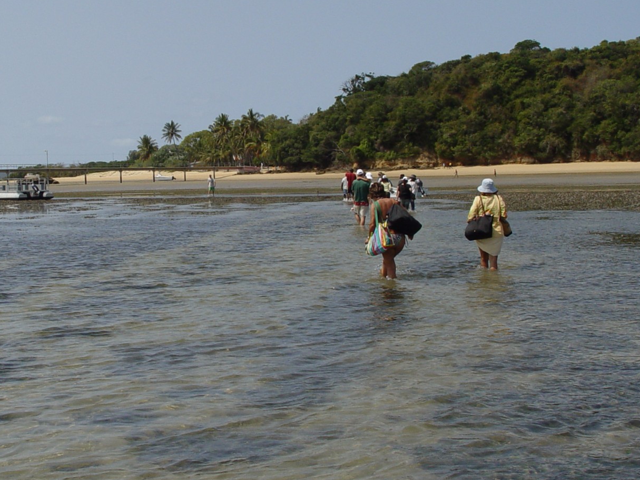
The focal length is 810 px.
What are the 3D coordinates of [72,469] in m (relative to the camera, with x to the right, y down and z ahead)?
(-1.71, 1.58, 5.65)

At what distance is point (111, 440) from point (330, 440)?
5.50ft

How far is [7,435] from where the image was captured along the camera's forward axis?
253 inches

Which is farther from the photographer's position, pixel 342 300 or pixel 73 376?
pixel 342 300

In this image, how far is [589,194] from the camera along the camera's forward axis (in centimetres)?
4475

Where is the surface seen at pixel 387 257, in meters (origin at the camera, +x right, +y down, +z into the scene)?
(1.15, 0.29, 14.08)

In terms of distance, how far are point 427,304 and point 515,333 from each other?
89.2 inches

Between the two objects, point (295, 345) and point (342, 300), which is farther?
point (342, 300)

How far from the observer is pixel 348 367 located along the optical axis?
8399mm

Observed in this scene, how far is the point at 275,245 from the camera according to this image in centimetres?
2159

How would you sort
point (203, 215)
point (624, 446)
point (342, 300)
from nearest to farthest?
point (624, 446) → point (342, 300) → point (203, 215)

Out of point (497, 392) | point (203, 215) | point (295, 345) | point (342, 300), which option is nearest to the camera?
point (497, 392)

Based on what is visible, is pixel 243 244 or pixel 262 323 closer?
pixel 262 323

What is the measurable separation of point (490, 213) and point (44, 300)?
7.87 m

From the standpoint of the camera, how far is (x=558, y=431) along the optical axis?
631 cm

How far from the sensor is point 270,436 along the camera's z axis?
6328 mm

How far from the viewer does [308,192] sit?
59.6 m

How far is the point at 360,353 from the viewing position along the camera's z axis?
9021 mm

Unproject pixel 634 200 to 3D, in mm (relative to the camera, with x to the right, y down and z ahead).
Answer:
(14426, -1846, 37856)

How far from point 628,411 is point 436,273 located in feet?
28.5

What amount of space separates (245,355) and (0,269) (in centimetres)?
1116

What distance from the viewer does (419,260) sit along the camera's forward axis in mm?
17596

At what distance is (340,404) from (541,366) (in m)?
2.32
